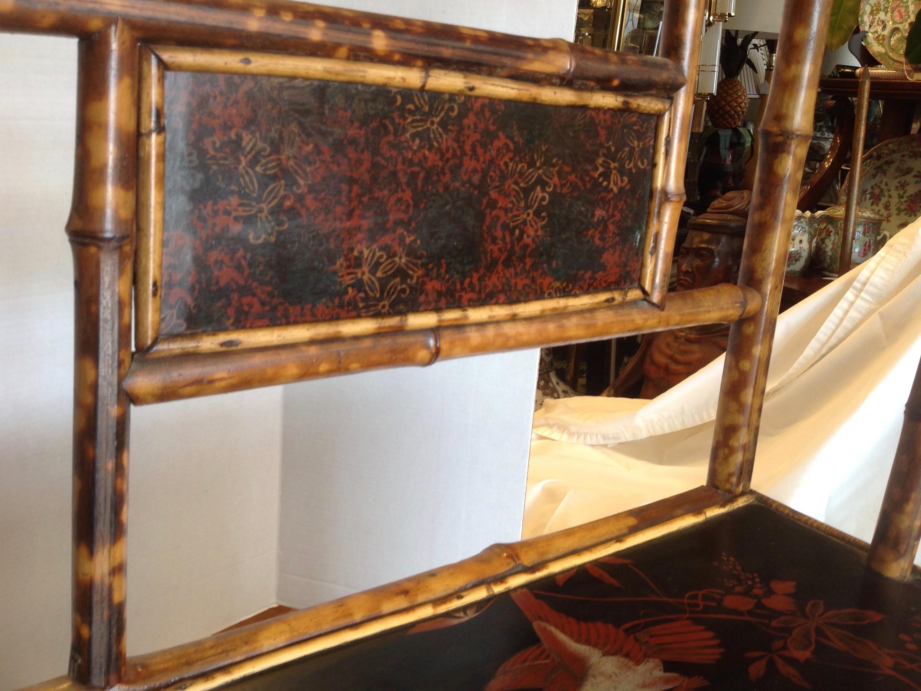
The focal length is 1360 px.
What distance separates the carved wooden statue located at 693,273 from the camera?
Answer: Roughly 200 cm.
